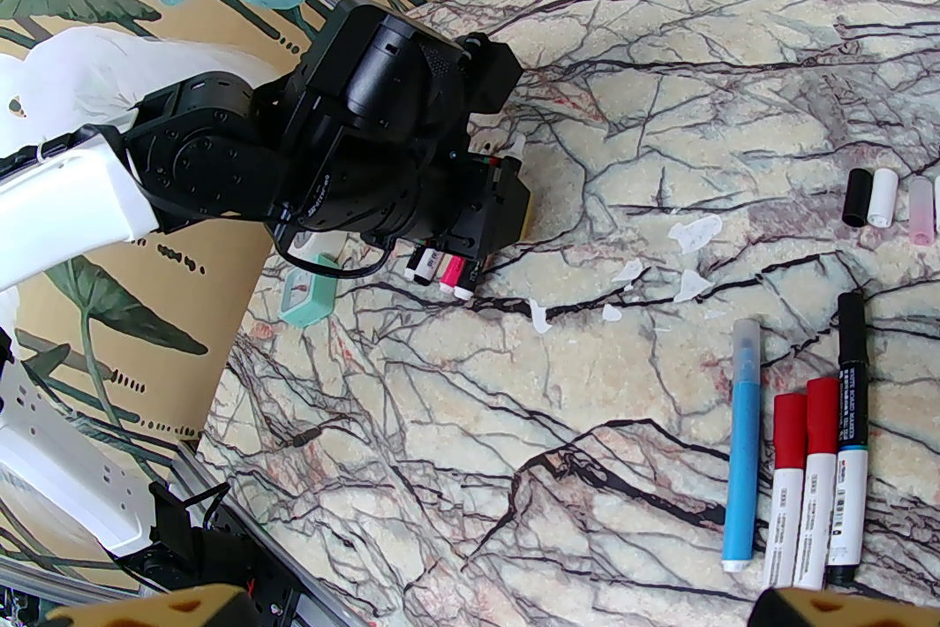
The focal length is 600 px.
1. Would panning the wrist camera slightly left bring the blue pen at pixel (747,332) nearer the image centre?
no
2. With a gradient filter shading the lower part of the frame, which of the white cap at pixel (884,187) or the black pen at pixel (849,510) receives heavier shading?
the black pen
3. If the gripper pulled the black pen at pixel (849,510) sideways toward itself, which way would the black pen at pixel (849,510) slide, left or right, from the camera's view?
left
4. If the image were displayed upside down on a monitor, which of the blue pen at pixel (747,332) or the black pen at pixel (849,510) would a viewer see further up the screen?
the black pen
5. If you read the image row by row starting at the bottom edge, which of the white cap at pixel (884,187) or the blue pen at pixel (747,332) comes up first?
the blue pen
